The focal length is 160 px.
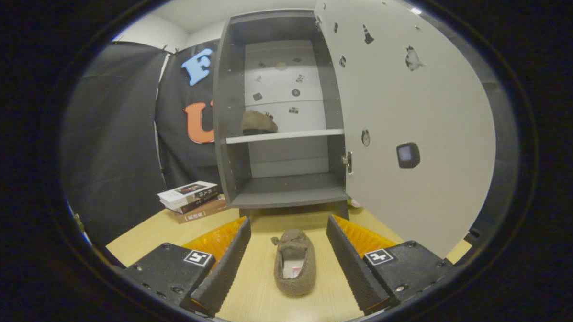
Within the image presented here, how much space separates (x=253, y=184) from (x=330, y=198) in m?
0.266

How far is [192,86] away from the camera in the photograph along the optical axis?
79.6cm

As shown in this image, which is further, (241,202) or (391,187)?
(241,202)

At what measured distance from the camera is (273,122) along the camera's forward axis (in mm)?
524

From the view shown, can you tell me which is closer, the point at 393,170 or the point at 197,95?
the point at 393,170

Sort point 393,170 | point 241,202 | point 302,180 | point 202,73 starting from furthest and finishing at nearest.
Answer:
point 202,73, point 302,180, point 241,202, point 393,170

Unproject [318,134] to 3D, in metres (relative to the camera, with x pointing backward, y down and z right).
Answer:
(-0.396, -0.080, 0.082)

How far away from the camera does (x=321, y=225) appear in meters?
0.422

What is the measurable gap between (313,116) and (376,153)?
44.0 cm

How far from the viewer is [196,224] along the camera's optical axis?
441 mm

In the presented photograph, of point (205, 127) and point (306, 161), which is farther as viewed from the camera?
point (205, 127)

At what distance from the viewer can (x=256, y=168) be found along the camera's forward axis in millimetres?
630

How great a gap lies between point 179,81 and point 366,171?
49.24 inches

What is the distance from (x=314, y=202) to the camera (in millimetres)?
374

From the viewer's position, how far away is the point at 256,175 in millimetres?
633

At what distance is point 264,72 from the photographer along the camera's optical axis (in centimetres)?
60.8

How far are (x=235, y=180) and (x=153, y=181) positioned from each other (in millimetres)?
771

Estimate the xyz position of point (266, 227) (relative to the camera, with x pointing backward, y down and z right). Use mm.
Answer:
(-429, 230, -60)

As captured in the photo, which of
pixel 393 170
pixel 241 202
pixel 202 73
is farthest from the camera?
pixel 202 73

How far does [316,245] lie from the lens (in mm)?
337

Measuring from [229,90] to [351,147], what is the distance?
41.6cm

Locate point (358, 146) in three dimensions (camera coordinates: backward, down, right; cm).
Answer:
(-30.4, -3.6, 15.0)

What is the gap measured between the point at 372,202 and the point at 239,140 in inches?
14.38
